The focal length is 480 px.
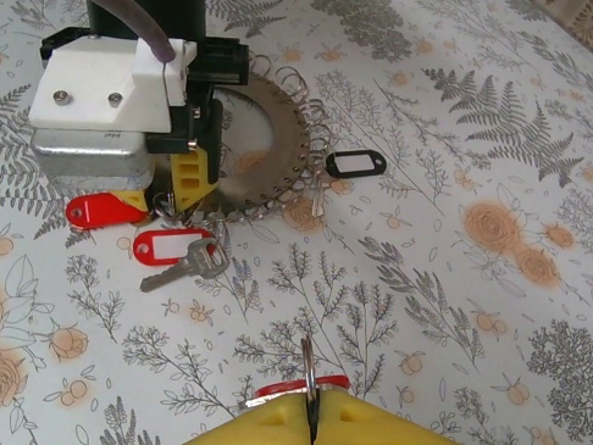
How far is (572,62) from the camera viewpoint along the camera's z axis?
0.479 metres

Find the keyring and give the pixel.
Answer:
(272, 149)

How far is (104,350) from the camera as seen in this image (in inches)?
10.13

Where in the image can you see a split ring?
[308, 365]

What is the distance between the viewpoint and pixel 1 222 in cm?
28.4

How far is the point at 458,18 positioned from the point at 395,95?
147 mm

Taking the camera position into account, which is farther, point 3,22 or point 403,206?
point 3,22

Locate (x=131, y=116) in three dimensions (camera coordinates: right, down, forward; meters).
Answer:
(-0.061, -0.039, 0.178)

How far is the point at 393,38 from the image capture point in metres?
0.443

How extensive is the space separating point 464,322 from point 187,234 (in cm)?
18.6

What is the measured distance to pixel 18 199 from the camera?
294mm

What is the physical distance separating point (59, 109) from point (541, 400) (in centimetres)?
30.3

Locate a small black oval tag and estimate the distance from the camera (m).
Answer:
(354,163), 0.356 m

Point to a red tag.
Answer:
(299, 387)

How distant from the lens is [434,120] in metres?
0.397

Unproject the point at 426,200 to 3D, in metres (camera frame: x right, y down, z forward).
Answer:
(0.096, -0.016, 0.352)

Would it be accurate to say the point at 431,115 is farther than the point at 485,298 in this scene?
Yes

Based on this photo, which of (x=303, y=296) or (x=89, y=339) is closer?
(x=89, y=339)

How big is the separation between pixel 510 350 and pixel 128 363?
0.764 ft

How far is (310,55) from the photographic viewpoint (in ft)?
1.346

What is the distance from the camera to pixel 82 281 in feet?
0.901
